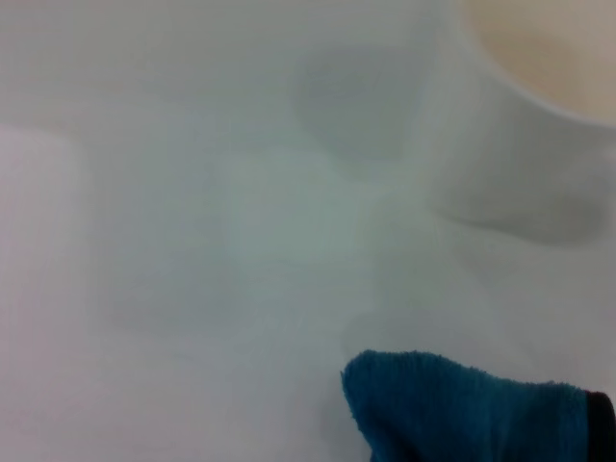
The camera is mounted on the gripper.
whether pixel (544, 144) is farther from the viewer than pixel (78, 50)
No

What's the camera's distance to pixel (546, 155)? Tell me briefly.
Close to 0.179 m.

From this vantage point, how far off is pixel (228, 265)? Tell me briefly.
Pixel (228, 265) sits about 0.206 m away.

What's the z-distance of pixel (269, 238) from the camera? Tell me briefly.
Maybe 0.213 m.

